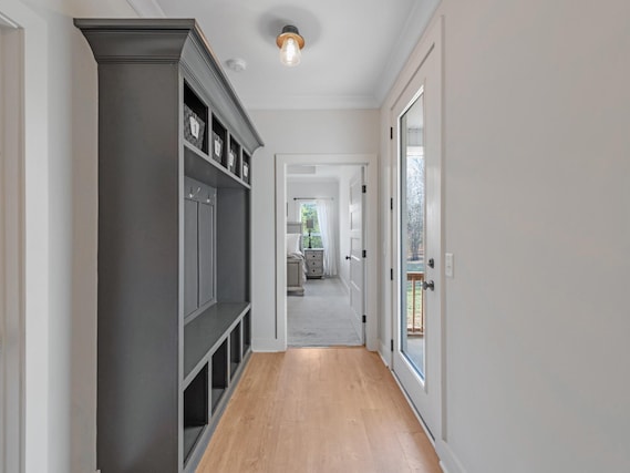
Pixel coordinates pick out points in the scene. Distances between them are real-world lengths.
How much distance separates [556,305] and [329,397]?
1870mm

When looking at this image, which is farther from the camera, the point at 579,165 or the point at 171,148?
the point at 171,148

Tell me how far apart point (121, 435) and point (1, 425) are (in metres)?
0.45

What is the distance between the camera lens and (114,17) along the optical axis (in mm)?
1700

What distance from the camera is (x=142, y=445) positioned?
1.45 meters

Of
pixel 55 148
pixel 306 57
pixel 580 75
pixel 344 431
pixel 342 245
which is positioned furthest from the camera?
pixel 342 245

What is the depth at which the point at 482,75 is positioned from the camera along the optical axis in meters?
1.37

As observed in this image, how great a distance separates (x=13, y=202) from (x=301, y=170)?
630 cm

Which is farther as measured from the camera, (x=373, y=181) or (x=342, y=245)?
(x=342, y=245)

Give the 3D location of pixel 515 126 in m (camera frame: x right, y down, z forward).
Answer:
(0.69, -0.38, 1.16)

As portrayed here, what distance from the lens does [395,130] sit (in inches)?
111

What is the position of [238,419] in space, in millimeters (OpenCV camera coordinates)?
(-494, 1183, 2149)

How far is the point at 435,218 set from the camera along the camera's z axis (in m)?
1.87

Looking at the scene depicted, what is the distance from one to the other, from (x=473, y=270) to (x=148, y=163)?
1494 mm

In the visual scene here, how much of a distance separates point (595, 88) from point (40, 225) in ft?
5.95

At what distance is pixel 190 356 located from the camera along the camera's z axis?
1.73 metres

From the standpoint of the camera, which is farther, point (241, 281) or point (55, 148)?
point (241, 281)

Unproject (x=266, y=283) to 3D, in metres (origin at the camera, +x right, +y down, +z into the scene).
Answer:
(-0.50, 0.47, 3.39)

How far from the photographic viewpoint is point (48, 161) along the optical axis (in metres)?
1.28

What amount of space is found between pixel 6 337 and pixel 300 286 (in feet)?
18.1

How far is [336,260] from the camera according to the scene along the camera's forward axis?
8.69 m

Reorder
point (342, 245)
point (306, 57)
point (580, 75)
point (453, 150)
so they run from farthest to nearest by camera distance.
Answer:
1. point (342, 245)
2. point (306, 57)
3. point (453, 150)
4. point (580, 75)

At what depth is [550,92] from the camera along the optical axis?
98 cm
